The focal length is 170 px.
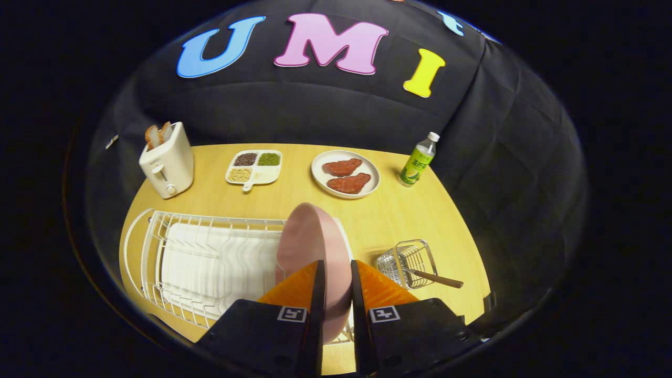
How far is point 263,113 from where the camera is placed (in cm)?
47.0

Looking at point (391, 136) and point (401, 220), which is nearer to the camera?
point (401, 220)

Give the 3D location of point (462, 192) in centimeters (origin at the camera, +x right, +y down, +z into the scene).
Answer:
(63.9, -2.1, 73.4)

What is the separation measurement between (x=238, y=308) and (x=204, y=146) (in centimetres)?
65.6

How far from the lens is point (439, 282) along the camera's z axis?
0.196 m

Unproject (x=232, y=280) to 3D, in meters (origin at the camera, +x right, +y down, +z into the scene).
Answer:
(-0.185, 0.167, 0.218)

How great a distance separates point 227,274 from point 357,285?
0.262 metres

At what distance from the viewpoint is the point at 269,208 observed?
0.358m

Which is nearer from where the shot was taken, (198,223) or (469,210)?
(198,223)

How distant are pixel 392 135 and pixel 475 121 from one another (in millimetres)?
466

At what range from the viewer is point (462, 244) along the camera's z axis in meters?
0.393

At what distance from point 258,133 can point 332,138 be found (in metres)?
0.281

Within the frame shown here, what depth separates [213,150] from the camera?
17.64 inches

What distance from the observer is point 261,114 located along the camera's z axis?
1.537 ft

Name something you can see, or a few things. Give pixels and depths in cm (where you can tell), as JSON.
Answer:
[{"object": "white toaster", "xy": [167, 161]}, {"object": "wooden table", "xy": [378, 220], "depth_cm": 39.9}, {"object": "wire basket", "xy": [407, 262]}, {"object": "green bottle", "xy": [418, 160], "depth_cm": 44.3}, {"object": "divided tray", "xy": [254, 167], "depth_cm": 41.5}, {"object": "spoon", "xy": [433, 279], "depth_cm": 20.9}]

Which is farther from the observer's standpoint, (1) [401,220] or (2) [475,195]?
(2) [475,195]

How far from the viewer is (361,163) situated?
51.6 centimetres

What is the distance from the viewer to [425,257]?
0.345 meters
